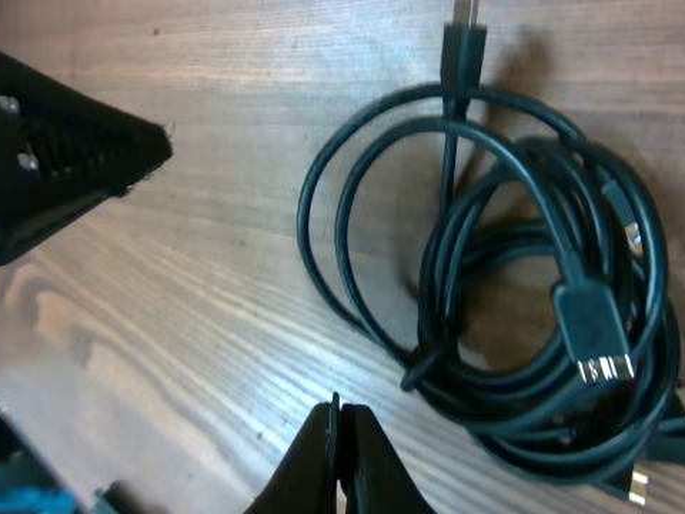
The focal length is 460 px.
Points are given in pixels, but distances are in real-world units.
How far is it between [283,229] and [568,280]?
183 millimetres

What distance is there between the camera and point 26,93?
15.8 cm

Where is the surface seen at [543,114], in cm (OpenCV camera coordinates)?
(7.2, -5.1, 16.4)

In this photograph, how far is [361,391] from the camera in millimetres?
253

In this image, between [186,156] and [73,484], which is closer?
[186,156]

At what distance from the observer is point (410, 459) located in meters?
0.236

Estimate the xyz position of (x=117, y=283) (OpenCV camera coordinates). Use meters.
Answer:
(-0.195, 0.023, 0.401)

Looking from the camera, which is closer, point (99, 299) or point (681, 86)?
point (681, 86)

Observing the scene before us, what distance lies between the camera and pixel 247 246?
30.1cm

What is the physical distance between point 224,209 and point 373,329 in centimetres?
14.6

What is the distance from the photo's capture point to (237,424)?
1.035ft

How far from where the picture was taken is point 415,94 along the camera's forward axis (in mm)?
196

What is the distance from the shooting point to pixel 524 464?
0.575 feet

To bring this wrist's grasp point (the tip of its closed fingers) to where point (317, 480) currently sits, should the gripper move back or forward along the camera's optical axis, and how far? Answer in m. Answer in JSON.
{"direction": "back", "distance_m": 0.032}

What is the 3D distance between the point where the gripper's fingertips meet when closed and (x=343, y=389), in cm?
17.0

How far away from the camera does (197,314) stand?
33.7cm

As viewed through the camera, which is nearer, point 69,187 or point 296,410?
point 69,187

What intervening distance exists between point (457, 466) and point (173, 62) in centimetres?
32.8

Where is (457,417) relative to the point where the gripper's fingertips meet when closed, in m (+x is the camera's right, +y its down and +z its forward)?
(0.044, 0.027, 0.084)

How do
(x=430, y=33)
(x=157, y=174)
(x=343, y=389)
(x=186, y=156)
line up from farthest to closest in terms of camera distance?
(x=157, y=174) → (x=186, y=156) → (x=343, y=389) → (x=430, y=33)

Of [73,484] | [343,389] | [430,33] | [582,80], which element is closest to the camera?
[582,80]

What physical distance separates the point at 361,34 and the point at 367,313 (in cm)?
14.6

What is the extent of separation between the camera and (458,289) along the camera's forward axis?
8.05 inches

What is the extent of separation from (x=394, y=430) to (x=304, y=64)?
0.209m

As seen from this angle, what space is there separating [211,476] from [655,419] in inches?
11.47

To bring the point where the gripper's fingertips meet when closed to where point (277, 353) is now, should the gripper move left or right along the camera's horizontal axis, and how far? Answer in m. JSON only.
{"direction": "left", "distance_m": 0.041}

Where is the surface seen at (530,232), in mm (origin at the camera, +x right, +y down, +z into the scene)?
(77, -10, 189)
